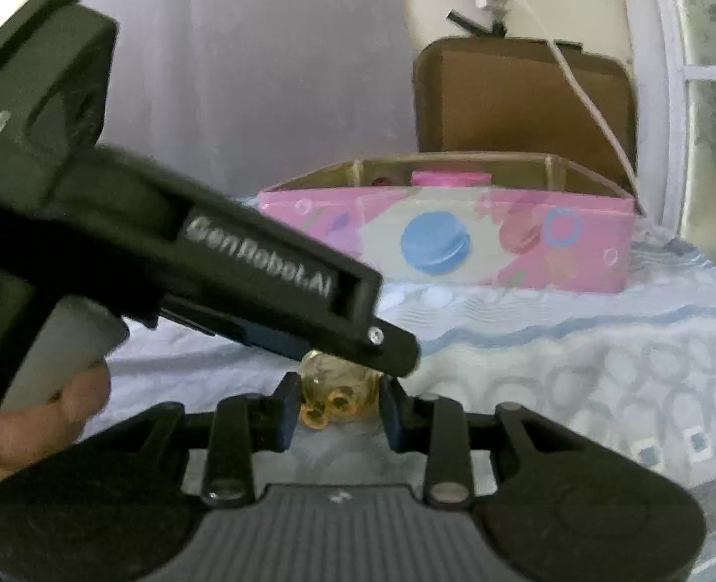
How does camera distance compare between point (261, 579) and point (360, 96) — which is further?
point (360, 96)

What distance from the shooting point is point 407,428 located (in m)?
0.093

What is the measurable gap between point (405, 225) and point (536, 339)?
0.406 feet

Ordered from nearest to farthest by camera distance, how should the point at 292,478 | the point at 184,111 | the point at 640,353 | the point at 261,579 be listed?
the point at 261,579 < the point at 292,478 < the point at 640,353 < the point at 184,111

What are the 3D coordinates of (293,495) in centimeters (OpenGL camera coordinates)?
(-1.0, -3.4, -5.6)

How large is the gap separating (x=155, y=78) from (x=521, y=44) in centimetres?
63.4

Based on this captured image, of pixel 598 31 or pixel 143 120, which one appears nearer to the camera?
pixel 598 31

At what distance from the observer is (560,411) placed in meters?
0.154

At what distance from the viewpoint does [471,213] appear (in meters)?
0.255

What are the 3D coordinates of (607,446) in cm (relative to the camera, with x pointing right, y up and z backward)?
(11.0, -6.7, -12.9)

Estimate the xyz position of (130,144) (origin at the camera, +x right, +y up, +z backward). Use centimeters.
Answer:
(-45.0, 29.5, -61.5)

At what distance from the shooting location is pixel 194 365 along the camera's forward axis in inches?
8.22

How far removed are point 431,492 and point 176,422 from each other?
5.8 cm

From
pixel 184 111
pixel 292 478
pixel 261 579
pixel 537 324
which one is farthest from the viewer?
pixel 184 111

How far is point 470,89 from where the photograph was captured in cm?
48.7

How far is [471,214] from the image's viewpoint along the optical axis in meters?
0.255

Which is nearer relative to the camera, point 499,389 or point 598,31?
point 499,389

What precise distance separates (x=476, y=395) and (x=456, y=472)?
0.120m

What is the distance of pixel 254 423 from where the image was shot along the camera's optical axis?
0.090 metres

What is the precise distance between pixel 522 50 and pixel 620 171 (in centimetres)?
25.2

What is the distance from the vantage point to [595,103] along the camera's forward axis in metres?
0.455

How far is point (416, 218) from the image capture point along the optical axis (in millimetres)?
268

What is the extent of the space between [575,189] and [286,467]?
0.431 metres
